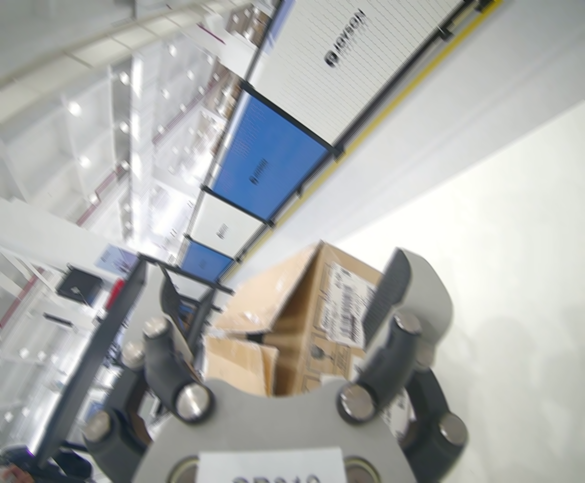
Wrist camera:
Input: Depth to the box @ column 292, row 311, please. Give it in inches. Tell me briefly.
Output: Roughly 10 inches.
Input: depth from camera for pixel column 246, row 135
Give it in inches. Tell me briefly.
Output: Roughly 88 inches from the viewpoint.
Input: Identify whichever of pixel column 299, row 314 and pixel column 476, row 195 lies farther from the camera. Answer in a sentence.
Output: Pixel column 476, row 195 sits farther back.
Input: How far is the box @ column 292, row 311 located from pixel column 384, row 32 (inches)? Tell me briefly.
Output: Somewhere around 88 inches.
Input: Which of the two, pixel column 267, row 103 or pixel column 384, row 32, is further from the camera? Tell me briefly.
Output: Farther: pixel column 267, row 103
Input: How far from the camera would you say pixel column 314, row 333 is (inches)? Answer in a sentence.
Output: I'd say 8 inches.
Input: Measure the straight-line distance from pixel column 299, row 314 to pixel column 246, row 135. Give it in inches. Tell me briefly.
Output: Estimated: 94 inches.
